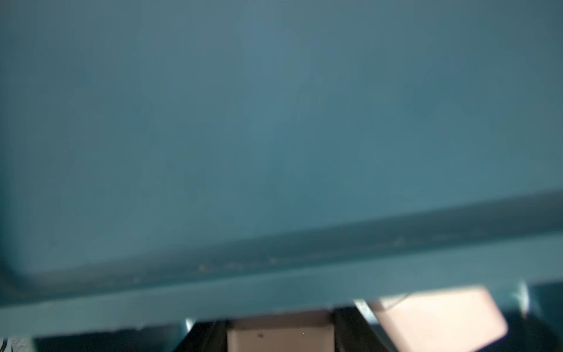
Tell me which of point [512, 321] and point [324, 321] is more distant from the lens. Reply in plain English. Point [512, 321] is deeper.
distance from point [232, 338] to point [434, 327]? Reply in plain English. Somewhere around 7.5 cm.
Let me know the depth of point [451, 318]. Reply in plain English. The camera is 7.3 cm from point [451, 318].
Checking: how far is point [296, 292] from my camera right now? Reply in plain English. 3.3 cm, roughly.
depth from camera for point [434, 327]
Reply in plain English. Its depth is about 7.4 cm.
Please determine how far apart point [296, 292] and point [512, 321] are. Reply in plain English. They're about 13.5 cm apart.
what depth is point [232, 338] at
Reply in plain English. Depth: 6.1 cm.
